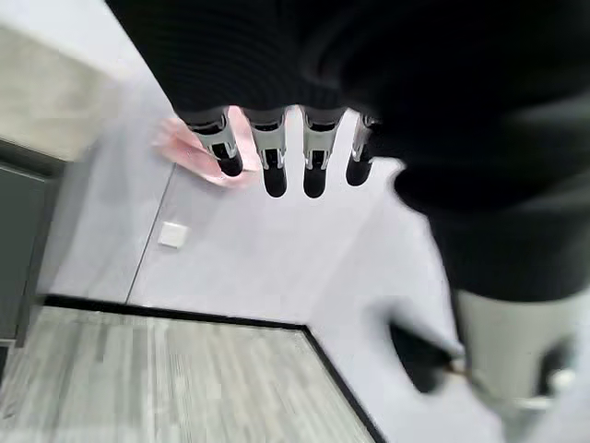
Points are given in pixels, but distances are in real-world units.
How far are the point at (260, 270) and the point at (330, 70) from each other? 43.7 in
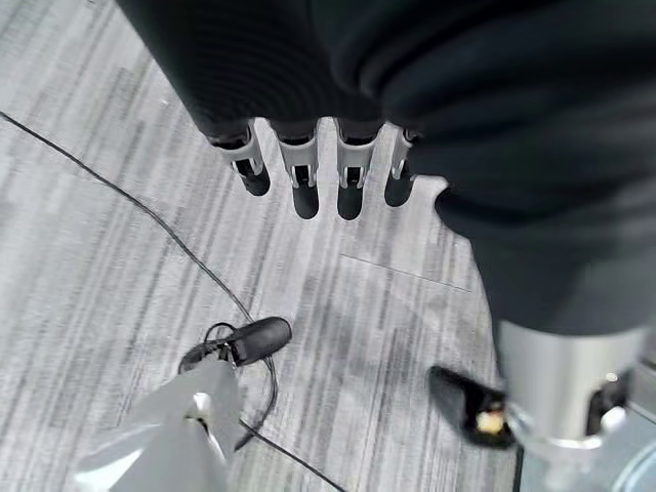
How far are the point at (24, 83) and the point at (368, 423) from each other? 32.1 in
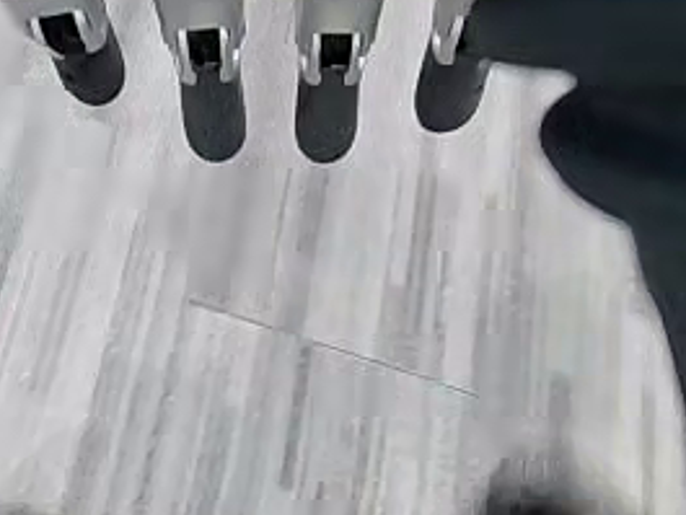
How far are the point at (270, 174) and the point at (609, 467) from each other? 17.5 in
